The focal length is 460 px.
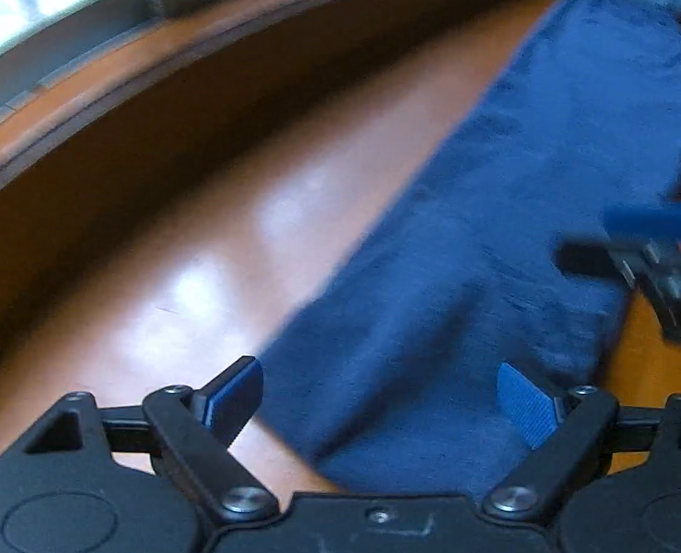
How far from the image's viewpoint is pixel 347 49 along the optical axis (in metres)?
0.451

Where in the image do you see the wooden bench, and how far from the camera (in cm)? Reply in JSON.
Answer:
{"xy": [174, 280], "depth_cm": 27.8}

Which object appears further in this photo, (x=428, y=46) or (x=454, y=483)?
(x=428, y=46)

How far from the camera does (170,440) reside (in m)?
0.078

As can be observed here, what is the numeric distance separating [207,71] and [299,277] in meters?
0.199

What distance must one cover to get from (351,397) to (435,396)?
40 millimetres

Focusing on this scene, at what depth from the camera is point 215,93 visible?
0.352 m

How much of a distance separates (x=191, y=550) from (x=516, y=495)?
0.047m

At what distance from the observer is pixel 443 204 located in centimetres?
29.0

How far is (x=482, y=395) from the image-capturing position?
20.4 centimetres

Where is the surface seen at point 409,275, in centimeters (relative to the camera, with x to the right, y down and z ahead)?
(3.8, 0.0, 25.0)

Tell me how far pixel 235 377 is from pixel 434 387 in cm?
11.8

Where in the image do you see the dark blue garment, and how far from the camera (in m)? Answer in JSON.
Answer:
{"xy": [522, 219], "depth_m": 0.274}

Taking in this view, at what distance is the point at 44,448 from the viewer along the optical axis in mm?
75

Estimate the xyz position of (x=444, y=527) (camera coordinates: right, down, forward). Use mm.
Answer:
(13, 35, 54)

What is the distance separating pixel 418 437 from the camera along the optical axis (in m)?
0.197

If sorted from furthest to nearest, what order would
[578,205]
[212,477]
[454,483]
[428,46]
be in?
[428,46] > [578,205] > [454,483] > [212,477]

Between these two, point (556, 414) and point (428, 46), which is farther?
point (428, 46)

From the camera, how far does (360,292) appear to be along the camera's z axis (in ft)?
0.814
